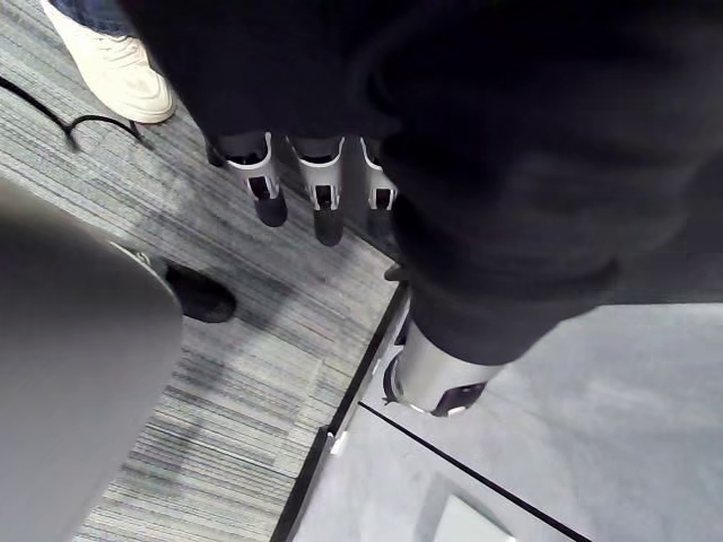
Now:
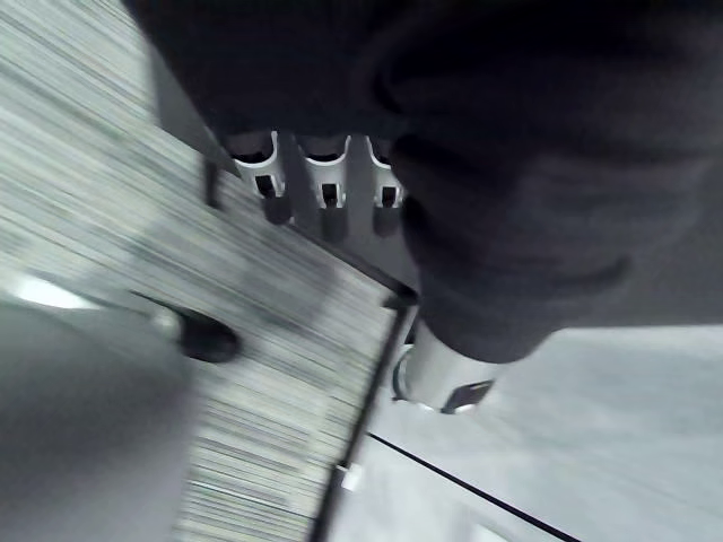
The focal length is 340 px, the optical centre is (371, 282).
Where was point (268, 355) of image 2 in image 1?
[265, 320]
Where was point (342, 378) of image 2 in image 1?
[338, 348]
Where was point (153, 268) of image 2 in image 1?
[153, 224]
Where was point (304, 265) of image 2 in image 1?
[306, 234]
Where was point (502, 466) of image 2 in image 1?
[482, 441]
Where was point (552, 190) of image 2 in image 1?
on the gripper
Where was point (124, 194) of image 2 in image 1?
[127, 148]
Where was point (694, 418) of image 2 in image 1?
out of view
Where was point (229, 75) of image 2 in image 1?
on the gripper
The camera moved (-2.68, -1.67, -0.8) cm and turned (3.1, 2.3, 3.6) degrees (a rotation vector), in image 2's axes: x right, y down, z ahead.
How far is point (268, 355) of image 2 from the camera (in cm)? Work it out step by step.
Match in image 1: (265, 320)
Lens distortion: small
Corrected for the turn = (265, 320) rotated by (-3.1, -2.3, -3.6) degrees = (252, 347)
Shift in x = 252 - 268 = -16 px
Pixels from centre = 252 - 371 = -119 px
Depth = (focal length × move right - pixels from centre × move ahead) / shift = (340 × (-2.68) - (-119) × (-0.8)) / (-16) = (-911.2 - 95.2) / (-16) = -1006.4 / (-16) = 62.9 cm
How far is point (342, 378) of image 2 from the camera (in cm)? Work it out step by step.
Match in image 1: (338, 348)
Lens distortion: small
Corrected for the turn = (338, 348) rotated by (-3.1, -2.3, -3.6) degrees = (329, 370)
Shift in x = 329 - 342 = -13 px
Pixels from centre = 329 - 371 = -42 px
Depth = (focal length × move right - pixels from centre × move ahead) / shift = (340 × (-2.68) - (-42) × (-0.8)) / (-13) = (-911.2 - 33.6) / (-13) = -944.8 / (-13) = 72.7 cm
